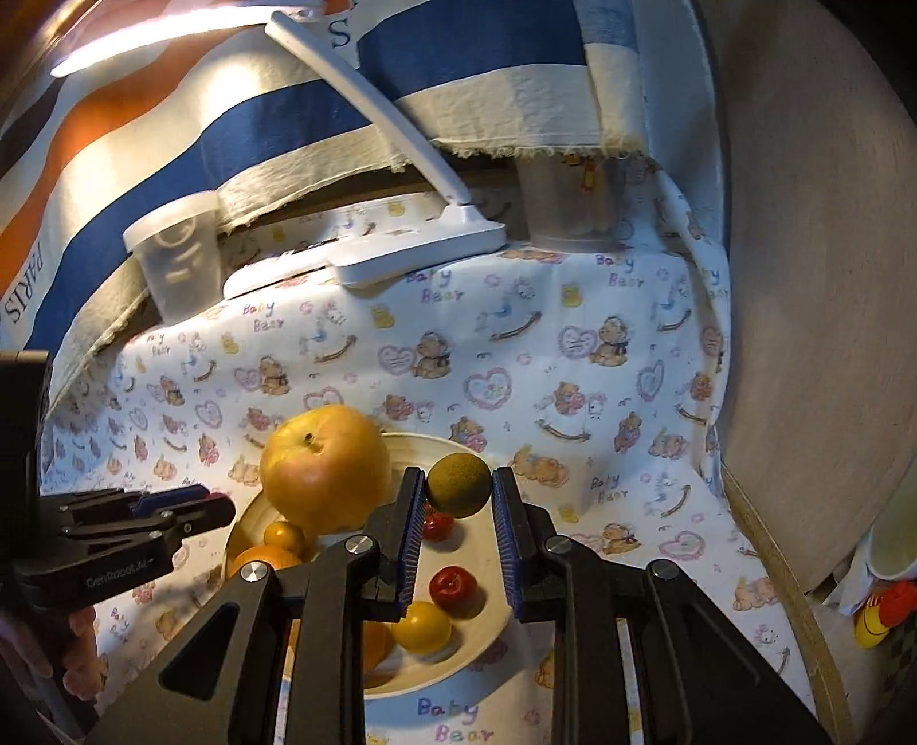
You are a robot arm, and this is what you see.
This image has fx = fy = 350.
How broad is the small round yellow fruit at pixel (x=459, y=482)? Roughly is fine.
2 cm.
Farther one, the cream plate or the small round yellow fruit at pixel (x=459, y=482)?
The cream plate.
I'm wondering how far the small round yellow fruit at pixel (x=459, y=482) is from the big yellow apple at pixel (x=326, y=469). Roughly is fine.
10 cm.
